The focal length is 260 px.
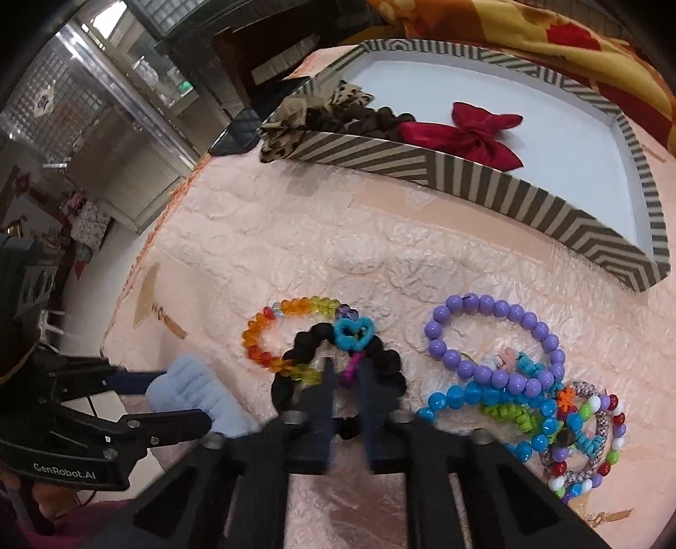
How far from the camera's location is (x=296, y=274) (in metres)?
0.162

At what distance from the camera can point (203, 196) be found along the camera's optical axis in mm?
225

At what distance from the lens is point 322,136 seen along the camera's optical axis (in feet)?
0.502

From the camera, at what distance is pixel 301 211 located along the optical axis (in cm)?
17.9

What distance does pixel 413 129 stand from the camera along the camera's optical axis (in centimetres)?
14.0

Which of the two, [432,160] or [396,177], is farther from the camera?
[396,177]

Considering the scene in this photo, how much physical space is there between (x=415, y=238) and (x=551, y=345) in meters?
0.099

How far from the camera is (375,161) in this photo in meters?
0.156

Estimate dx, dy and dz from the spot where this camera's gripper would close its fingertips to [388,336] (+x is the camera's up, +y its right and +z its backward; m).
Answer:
(0.016, 0.024, -0.004)

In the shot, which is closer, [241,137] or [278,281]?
[278,281]

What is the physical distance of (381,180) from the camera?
16.7cm

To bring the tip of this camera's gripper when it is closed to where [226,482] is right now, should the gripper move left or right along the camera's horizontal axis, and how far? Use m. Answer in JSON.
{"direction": "left", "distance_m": 0.033}

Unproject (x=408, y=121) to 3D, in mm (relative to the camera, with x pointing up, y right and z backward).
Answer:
(130, 50, -154)

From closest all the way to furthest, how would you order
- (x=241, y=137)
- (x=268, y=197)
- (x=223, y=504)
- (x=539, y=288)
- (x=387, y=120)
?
(x=223, y=504) → (x=539, y=288) → (x=387, y=120) → (x=268, y=197) → (x=241, y=137)

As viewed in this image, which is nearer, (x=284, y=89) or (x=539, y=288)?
(x=539, y=288)

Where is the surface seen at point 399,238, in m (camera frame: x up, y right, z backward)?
(0.035, 0.035, -0.149)

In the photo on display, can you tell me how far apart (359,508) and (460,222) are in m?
0.174

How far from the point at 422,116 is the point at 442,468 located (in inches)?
9.42

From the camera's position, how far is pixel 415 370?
0.124 metres

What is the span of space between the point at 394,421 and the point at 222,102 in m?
1.326

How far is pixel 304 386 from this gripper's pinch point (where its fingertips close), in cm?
2.3

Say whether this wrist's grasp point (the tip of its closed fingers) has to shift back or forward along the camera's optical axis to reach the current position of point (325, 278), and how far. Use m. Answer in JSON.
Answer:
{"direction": "forward", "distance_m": 0.026}

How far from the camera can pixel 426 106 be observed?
0.179 m

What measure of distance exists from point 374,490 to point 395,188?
183 mm

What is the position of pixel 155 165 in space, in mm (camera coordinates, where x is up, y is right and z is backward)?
(1014, -1408, -1413)

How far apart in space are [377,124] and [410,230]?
0.294 feet

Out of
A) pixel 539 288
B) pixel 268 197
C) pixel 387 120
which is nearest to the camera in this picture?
pixel 539 288
